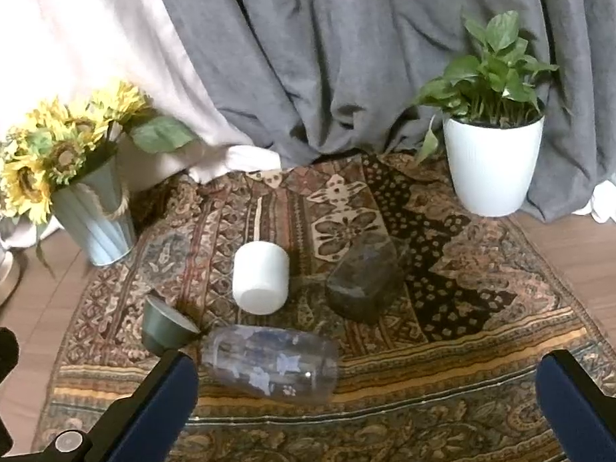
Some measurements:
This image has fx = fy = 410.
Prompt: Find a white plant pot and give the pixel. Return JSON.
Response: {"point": [493, 164]}

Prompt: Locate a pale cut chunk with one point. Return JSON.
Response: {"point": null}

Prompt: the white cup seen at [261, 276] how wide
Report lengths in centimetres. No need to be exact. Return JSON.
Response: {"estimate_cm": 7}

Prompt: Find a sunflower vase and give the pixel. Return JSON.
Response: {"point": [99, 211]}

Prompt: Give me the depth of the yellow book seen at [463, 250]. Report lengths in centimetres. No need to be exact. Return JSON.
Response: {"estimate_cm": null}

